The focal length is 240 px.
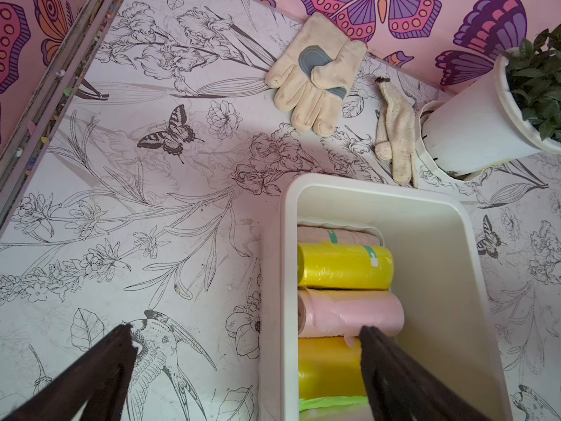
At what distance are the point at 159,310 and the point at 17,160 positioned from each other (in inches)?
10.22

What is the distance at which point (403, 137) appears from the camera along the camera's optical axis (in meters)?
0.445

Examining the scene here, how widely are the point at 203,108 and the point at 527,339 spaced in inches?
26.39

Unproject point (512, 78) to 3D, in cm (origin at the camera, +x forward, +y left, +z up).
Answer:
(37.7, -31.9, 17.4)

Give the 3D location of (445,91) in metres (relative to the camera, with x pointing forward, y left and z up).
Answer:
(0.584, -0.363, 0.251)

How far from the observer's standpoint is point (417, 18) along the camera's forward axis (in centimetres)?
45.5

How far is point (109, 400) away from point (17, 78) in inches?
16.22

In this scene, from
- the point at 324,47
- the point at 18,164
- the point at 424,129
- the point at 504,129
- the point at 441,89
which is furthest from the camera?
the point at 441,89

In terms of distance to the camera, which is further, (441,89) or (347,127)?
(441,89)

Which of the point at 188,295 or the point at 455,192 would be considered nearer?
the point at 188,295

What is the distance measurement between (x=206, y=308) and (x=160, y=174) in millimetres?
176

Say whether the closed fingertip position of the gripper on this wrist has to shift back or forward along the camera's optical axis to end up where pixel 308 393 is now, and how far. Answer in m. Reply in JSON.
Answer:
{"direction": "forward", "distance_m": 0.145}

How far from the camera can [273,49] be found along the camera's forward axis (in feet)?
1.379

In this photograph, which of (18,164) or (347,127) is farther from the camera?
(347,127)

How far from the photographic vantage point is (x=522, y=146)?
383 millimetres

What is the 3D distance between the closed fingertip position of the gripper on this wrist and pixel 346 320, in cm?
18.9

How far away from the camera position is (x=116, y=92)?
0.994 feet

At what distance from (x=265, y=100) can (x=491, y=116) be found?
1.083ft

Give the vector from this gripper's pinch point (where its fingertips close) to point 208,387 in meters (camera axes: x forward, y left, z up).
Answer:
(0.178, 0.073, -0.147)

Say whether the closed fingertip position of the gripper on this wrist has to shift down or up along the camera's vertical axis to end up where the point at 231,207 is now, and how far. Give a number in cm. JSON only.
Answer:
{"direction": "up", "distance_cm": 5.4}

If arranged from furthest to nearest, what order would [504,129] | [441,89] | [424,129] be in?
[441,89]
[424,129]
[504,129]

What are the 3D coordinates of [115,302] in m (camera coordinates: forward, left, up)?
(0.253, 0.193, -0.101)

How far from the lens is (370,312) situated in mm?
274

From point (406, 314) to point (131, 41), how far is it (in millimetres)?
527

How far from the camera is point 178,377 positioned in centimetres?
26.3

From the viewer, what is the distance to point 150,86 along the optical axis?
0.322 meters

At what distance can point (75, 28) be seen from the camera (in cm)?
32.5
